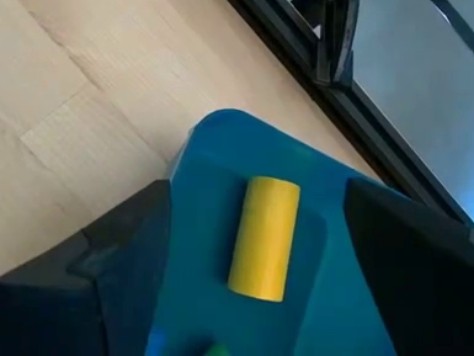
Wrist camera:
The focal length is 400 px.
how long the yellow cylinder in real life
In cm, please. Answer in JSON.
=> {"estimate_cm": 6.4}
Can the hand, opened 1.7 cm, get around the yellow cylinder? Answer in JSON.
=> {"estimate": false}
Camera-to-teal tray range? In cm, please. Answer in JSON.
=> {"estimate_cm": 22.9}
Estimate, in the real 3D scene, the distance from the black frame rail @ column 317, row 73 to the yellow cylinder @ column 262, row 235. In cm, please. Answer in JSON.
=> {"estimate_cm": 10.0}
